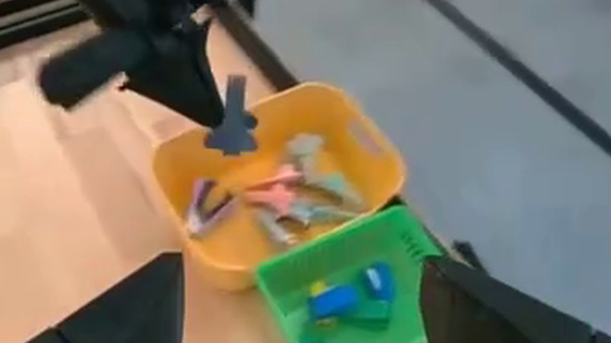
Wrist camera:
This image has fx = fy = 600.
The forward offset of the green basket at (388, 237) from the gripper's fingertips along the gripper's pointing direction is 39.4 cm.
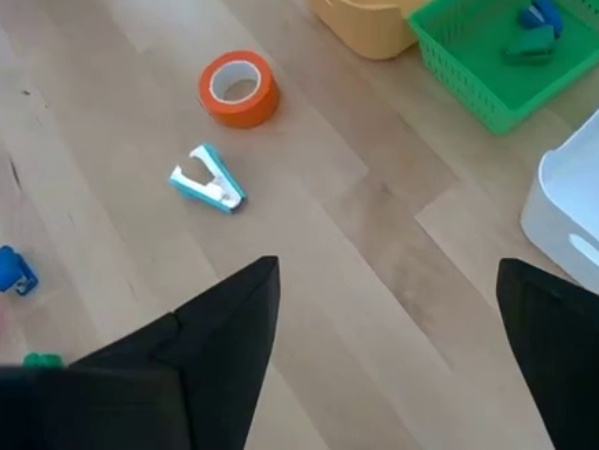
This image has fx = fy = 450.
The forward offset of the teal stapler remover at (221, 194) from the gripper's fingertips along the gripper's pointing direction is 22.4 cm.
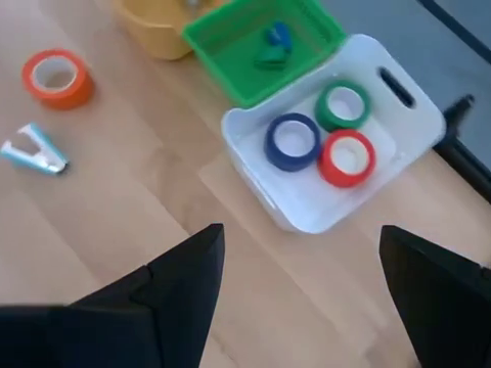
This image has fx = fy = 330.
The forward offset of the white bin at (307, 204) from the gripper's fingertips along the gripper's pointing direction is 24.2 cm.
